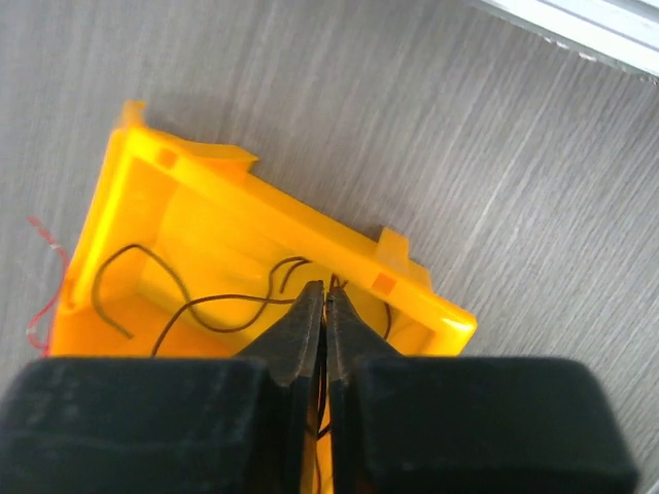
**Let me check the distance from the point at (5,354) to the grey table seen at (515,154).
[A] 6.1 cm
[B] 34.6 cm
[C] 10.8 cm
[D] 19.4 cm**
[B]

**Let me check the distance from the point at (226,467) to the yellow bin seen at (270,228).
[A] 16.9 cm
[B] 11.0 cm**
[B]

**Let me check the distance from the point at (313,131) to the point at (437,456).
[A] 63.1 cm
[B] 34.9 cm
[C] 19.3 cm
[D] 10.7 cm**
[C]

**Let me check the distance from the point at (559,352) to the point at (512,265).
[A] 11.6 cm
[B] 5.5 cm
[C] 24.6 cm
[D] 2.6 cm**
[B]

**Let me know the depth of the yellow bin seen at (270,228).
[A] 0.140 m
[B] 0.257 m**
[A]

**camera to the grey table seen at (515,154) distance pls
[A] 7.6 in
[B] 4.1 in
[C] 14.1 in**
[A]

